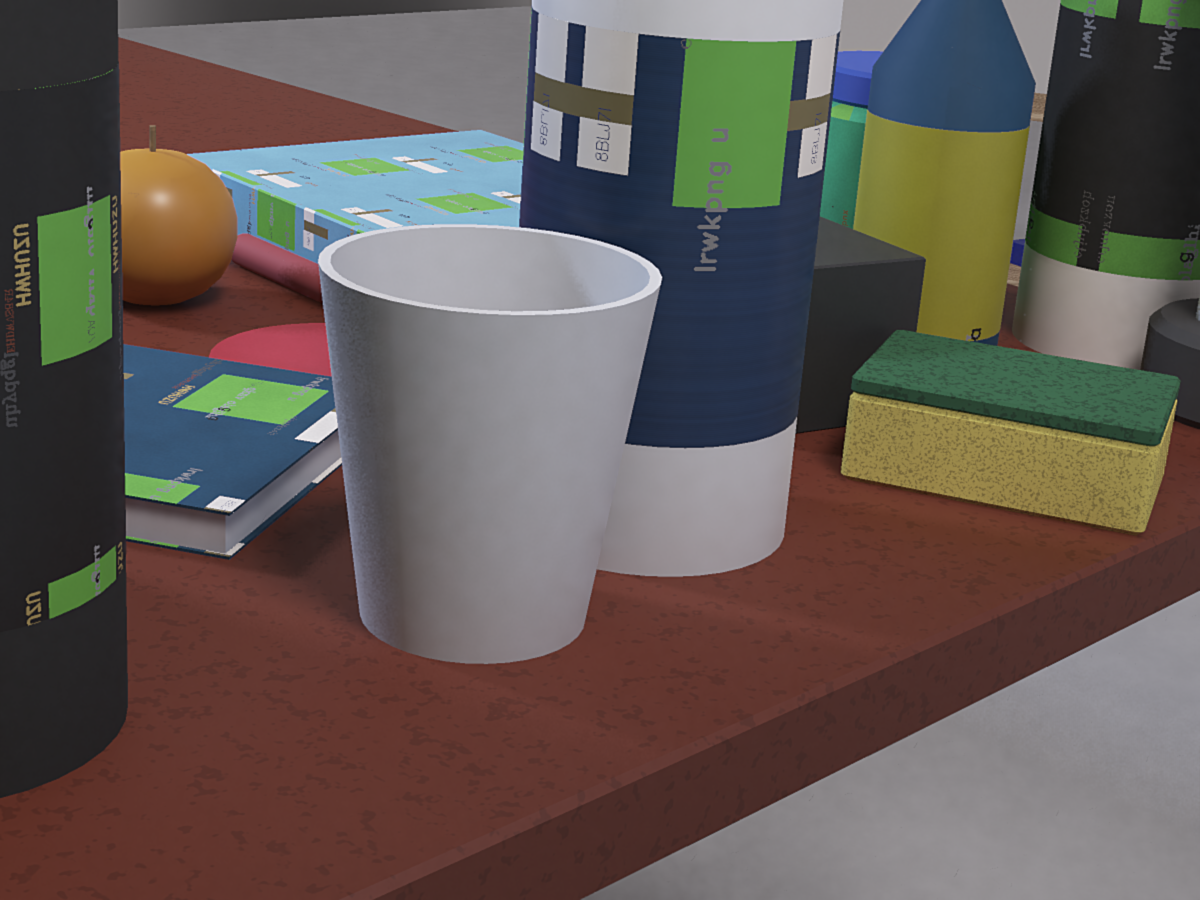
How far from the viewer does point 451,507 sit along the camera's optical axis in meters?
0.482

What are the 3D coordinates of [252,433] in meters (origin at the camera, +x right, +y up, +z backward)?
(-0.110, 0.005, -0.611)

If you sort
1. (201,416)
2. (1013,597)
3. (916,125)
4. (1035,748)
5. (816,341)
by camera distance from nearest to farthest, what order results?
(1013,597)
(201,416)
(816,341)
(916,125)
(1035,748)

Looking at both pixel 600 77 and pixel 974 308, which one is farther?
pixel 974 308

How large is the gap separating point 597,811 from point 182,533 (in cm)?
17.2

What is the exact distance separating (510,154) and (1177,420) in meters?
0.379

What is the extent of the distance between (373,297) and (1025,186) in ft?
13.605

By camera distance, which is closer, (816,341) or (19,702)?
(19,702)

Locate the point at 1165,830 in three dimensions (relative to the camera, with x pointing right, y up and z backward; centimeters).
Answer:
(51.1, -34.4, -175.4)

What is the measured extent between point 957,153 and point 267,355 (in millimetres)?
271

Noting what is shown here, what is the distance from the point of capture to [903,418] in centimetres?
63.7

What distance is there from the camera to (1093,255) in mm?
784

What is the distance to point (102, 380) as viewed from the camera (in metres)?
0.421

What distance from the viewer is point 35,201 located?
389 millimetres

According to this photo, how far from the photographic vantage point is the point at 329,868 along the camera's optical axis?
40.9 cm

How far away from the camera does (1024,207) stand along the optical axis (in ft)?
13.867

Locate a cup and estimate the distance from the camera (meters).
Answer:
[481, 427], 0.472 meters

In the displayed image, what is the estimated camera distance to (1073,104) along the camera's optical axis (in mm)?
778
